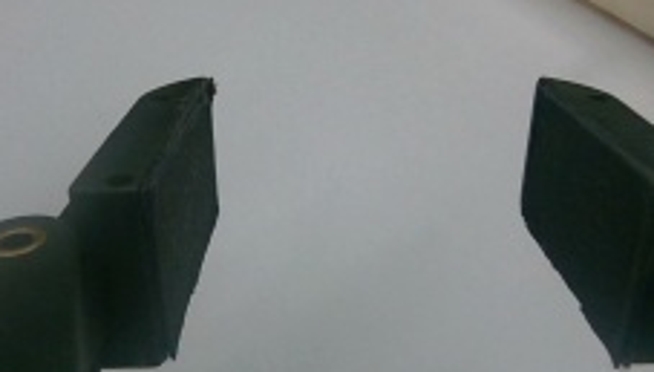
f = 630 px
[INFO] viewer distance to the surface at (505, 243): 25.2 cm
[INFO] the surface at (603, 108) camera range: 9.5 cm
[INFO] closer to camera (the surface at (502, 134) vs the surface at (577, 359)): The surface at (577, 359)
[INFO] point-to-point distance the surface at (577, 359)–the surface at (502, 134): 11.1 cm
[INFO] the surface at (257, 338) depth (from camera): 21.9 cm
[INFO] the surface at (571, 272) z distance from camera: 9.6 cm
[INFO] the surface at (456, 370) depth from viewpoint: 21.6 cm
